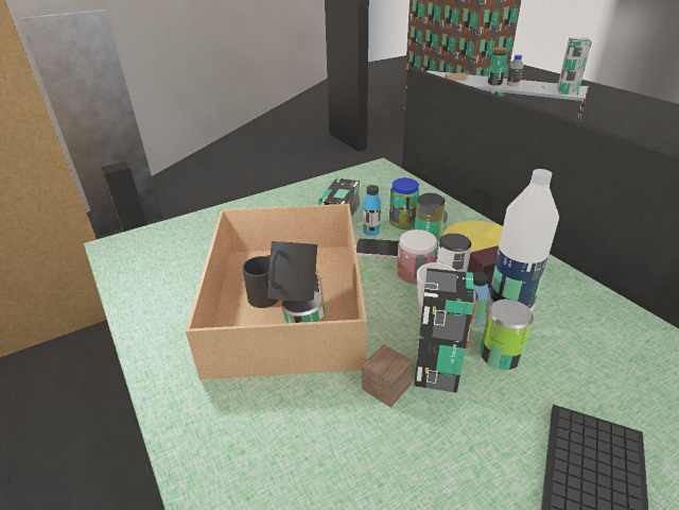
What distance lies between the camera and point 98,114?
245.7cm

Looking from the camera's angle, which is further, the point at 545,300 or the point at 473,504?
the point at 545,300

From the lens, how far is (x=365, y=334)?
2.647 feet

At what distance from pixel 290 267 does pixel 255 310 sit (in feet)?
0.581

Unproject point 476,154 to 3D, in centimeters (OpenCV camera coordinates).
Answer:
(39.6, -28.9, 136.5)

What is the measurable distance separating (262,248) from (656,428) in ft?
2.814

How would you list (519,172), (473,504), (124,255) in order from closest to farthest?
(473,504)
(124,255)
(519,172)

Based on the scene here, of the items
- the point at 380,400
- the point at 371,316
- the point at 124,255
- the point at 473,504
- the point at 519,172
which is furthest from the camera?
the point at 519,172

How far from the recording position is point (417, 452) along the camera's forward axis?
0.725m

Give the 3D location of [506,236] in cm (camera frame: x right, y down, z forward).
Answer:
(30.2, -3.4, 85.8)

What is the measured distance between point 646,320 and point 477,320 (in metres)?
0.338

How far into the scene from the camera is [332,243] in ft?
3.844

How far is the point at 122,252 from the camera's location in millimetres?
1184

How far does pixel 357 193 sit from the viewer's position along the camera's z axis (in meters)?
1.305

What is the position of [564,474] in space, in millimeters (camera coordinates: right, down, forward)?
(320, 311, 674)

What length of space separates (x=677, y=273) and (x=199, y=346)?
3.160ft

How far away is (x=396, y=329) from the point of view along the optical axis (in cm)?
94.1

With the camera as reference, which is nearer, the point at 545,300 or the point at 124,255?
the point at 545,300

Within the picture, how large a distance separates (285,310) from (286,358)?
0.118 meters

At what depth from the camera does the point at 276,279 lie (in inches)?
34.55

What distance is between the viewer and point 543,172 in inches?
31.45

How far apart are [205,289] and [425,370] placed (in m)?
0.433
